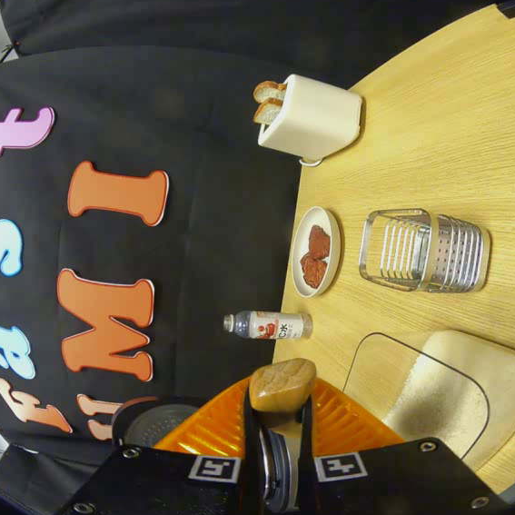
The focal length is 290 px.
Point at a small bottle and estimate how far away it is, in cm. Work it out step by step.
Location: (272, 325)
Opposite edges: (223, 323), (311, 327)
Apparent size = sqrt((311 - 223)^2 + (327 - 323)^2) = 88 px
Physical size ≈ 19.6 cm
Distance = focal length * physical size / apparent size = 290 * 19.6 / 88 = 64.6 cm
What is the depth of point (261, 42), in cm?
65.7
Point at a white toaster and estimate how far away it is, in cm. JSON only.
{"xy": [313, 120], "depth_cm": 46.6}
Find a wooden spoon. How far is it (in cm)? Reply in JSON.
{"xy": [282, 385], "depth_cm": 10.8}
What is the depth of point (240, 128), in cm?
80.7
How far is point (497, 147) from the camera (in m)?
0.23
